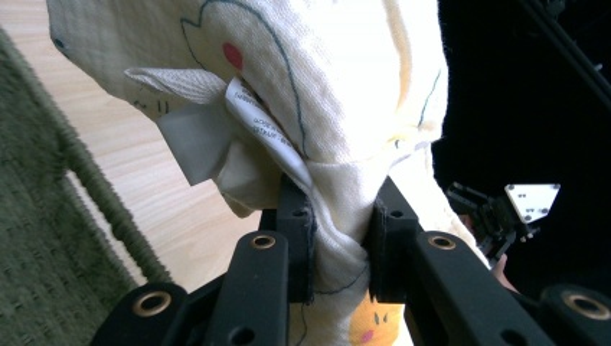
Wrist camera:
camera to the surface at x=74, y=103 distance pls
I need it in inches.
It's roughly 11.4 in from the lens.
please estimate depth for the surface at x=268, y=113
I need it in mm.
About 83 mm from the camera.
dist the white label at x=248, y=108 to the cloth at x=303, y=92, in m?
Roughly 0.016 m in a straight line.
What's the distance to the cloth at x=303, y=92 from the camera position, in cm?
7.5 cm, roughly.
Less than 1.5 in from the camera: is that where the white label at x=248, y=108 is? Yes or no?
No
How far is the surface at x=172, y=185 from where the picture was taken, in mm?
Its depth is about 309 mm.
